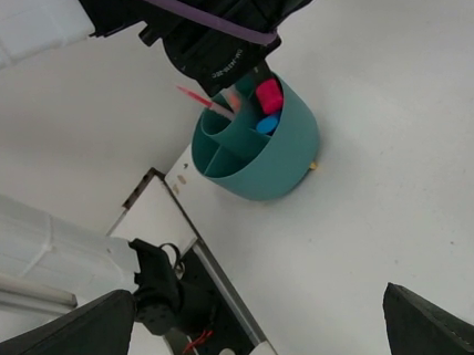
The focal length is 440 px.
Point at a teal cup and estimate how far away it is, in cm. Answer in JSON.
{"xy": [260, 166], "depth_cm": 48.6}
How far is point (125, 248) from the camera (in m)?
0.480
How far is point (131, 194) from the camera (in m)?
0.791
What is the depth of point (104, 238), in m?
0.459
